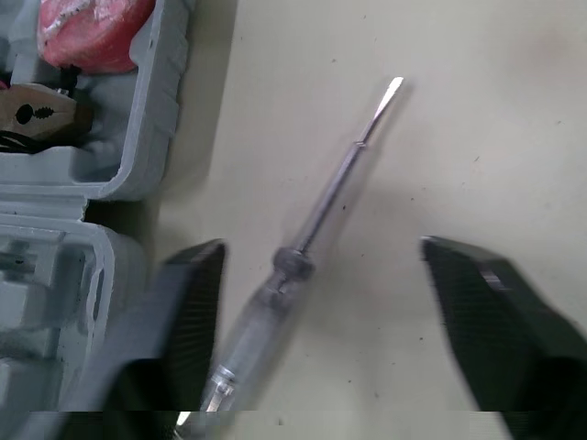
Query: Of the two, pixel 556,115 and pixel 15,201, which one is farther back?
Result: pixel 15,201
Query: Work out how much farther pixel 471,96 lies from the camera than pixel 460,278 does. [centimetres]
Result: 3.0
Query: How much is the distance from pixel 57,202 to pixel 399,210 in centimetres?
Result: 13.1
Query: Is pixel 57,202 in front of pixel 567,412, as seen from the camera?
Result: Nope
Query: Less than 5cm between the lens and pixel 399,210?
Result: Nope
